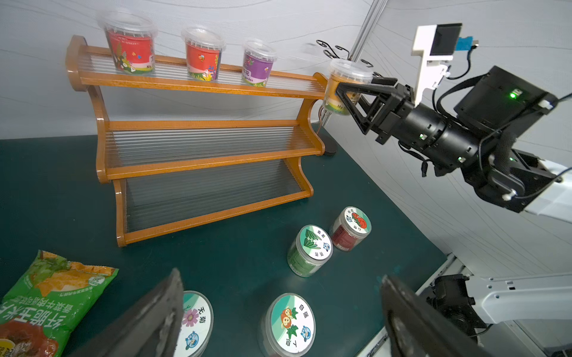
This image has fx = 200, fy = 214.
Prompt: Based on the wrist camera, what up or down move of the end effector aligns it with the seed container at pixel x=347, y=69?
Options: 8 cm up | 8 cm down
Response: 8 cm up

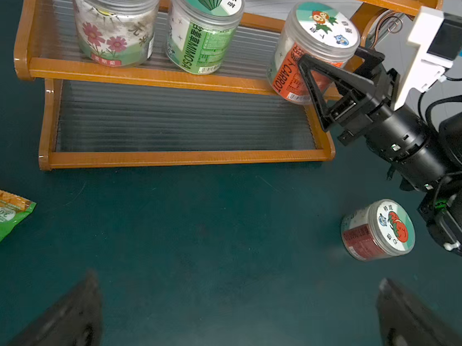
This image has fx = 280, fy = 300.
Prompt: Based on the wrist camera, what up or down move of the end effector aligns it with the seed container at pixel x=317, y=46?
Options: 3 cm up | 3 cm down
Response: 3 cm up

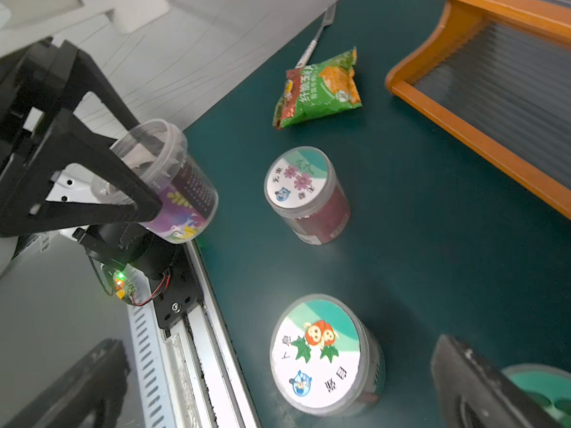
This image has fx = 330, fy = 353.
Prompt: Based on the wrist camera, what up or down move of the end effector aligns it with the green-lidded jar at pixel x=570, y=411?
Options: 12 cm up | 12 cm down
Response: 12 cm down

